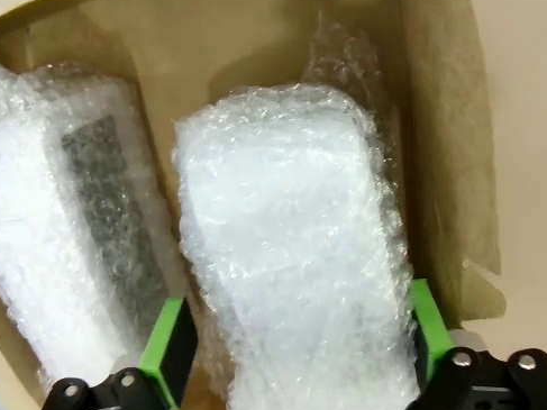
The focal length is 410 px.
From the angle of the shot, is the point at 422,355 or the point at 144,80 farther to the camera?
the point at 144,80

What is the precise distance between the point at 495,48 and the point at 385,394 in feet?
0.467

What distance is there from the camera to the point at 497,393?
0.086m

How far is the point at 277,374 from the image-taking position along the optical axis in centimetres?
11.4

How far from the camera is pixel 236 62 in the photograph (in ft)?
0.543

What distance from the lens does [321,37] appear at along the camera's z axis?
156 millimetres

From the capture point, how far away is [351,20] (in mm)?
151

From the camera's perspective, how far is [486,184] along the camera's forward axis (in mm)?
90

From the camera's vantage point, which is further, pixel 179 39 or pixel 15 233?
pixel 179 39

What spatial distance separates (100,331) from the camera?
145 mm

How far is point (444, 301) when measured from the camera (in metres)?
0.122

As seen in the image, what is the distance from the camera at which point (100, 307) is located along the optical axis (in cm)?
14.1

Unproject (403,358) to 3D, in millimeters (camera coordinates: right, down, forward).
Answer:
(39, 48, 115)

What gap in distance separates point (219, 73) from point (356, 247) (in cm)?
10.5

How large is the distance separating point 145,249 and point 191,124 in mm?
85

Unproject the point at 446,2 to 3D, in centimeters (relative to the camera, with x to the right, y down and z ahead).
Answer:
(3.8, -4.4, 7.6)

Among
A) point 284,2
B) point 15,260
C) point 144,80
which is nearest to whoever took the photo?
point 15,260

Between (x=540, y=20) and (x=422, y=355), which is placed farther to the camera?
(x=540, y=20)

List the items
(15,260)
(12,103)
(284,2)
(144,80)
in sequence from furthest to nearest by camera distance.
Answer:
(144,80) → (284,2) → (15,260) → (12,103)

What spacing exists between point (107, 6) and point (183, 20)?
0.128ft

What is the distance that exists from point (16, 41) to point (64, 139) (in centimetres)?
9.2

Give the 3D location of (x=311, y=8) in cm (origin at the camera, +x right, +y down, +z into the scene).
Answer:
(1.5, -7.9, 15.2)

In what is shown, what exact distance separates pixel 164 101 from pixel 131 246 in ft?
0.219
